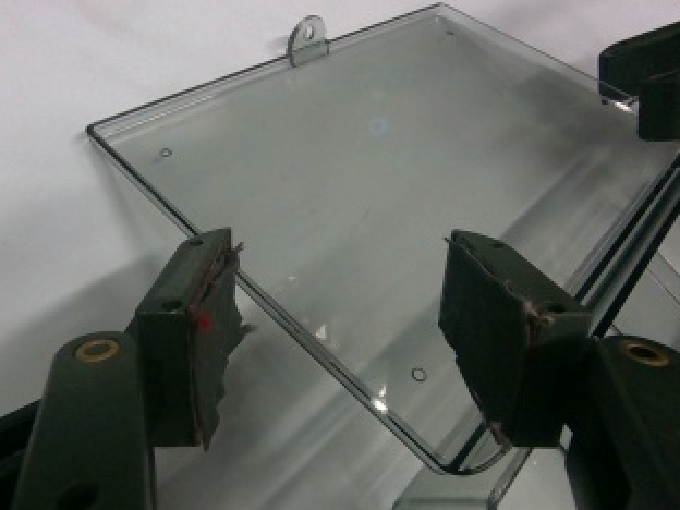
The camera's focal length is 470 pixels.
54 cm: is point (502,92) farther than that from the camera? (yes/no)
No.
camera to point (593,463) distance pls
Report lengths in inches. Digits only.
2.7
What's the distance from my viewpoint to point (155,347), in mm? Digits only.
69
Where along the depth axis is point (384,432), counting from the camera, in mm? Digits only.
130
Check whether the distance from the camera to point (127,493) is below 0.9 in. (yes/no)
No.
